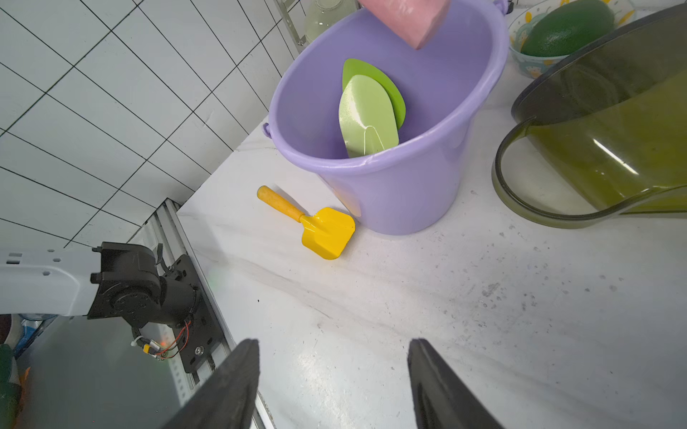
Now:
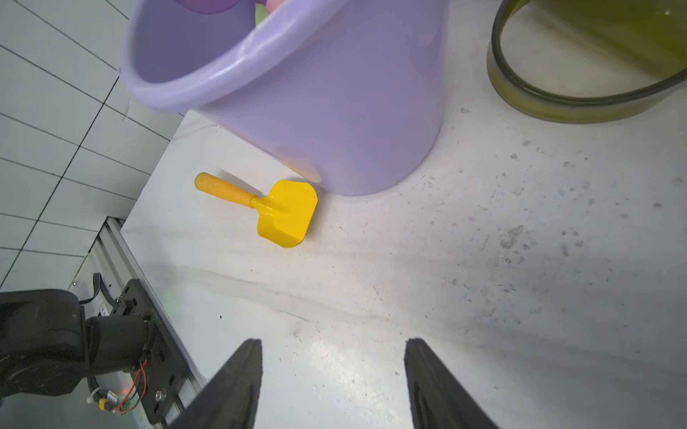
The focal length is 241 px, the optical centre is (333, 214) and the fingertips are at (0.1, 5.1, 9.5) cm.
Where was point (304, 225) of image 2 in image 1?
[341, 246]
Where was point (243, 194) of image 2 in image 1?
[295, 210]
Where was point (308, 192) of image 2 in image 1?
[348, 222]
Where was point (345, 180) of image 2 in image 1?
[381, 222]
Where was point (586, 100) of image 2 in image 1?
[550, 214]
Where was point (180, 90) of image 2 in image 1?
[319, 165]
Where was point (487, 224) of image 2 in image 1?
[475, 276]
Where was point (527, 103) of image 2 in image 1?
[513, 205]
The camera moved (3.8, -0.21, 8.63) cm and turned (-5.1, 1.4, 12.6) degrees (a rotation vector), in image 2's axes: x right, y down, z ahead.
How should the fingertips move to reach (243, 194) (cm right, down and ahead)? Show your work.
Same point in image 1: (295, 210)
Lens distortion: small
Corrected for the turn = (295, 210) rotated by (5.1, -1.4, -12.6) degrees = (287, 198)
Shift in x = 287 - 243 = 44 px
Pixels from centre = 287 - 333 = -46 px
Depth = (focal length * move right - pixels from centre * move ahead) / shift = (241 * 3.8 - (-46) * 8.63) / 44 = (915.8 - (-396.98)) / 44 = 1312.78 / 44 = 29.8 cm
Right of the camera = (x - centre x) * depth / focal length = (243 - 333) * 29.8 / 241 = -11.1 cm
Down from the camera = (y - centre y) * depth / focal length = (194 - 214) * 29.8 / 241 = -2.5 cm
From the fingertips = (right, down, depth) - fingertips = (-11.1, -2.5, 29.8) - (0.1, 5.1, 9.5) = (-11.2, -7.6, 20.3) cm
Would closing now pinch that exact spot? no
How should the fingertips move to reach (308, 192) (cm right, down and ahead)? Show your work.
Same point in image 1: (348, 222)
Lens distortion: small
Corrected for the turn = (348, 222) rotated by (5.1, -1.4, -12.6) degrees = (341, 198)
Shift in x = 341 - 308 = 33 px
Pixels from centre = 341 - 333 = 8 px
Depth = (focal length * move right - pixels from centre * move ahead) / shift = (241 * 3.8 - 8 * 8.63) / 33 = (915.8 - 69.04) / 33 = 846.76 / 33 = 25.7 cm
Right of the camera ~ -2.6 cm
Down from the camera ~ -2.2 cm
From the fingertips = (right, down, depth) - fingertips = (-2.6, -2.2, 25.7) - (0.1, 5.1, 9.5) = (-2.7, -7.3, 16.2) cm
Would closing now pinch that exact spot? no
